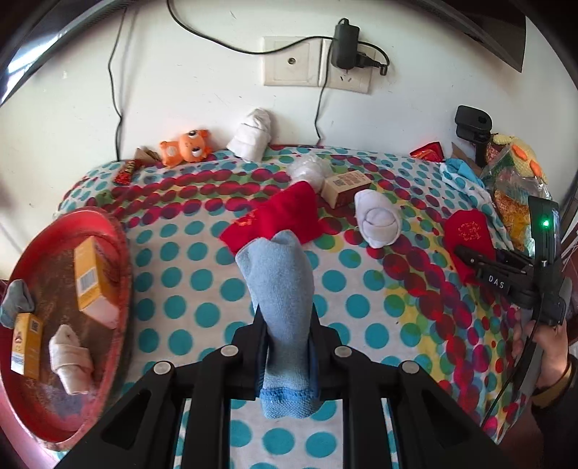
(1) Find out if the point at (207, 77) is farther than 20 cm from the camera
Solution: Yep.
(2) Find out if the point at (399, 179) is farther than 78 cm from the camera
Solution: Nope.
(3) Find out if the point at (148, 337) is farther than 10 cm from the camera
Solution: Yep.
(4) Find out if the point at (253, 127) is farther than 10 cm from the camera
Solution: Yep.
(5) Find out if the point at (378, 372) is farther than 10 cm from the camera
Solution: Nope.
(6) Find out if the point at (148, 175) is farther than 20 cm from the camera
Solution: Yep.
